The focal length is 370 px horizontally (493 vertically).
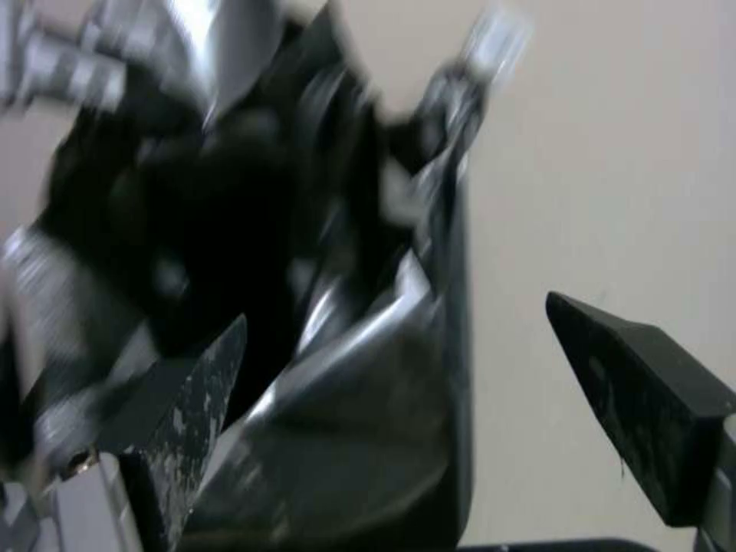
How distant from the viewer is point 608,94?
0.989 ft

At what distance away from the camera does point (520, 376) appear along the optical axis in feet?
1.022

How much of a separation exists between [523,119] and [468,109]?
0.054 metres

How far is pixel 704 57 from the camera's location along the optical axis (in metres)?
0.282

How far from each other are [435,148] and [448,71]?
70 mm

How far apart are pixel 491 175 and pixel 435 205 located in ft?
0.239

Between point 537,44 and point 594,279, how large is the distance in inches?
6.20

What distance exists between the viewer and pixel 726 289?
277 millimetres

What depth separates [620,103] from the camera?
11.76 inches

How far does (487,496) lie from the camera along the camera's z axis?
0.314 m

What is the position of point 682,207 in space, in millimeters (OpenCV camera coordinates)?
(246, -42, 287)

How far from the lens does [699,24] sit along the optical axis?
28.3cm

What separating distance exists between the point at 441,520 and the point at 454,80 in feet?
0.848

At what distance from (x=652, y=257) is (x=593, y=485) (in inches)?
5.63

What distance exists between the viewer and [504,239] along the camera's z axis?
320 mm

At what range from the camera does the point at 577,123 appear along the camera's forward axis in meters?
0.308

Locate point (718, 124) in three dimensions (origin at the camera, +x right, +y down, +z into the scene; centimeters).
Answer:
(26.7, -8.8, 28.0)

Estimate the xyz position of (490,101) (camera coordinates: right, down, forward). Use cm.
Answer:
(10.7, -11.7, 32.5)
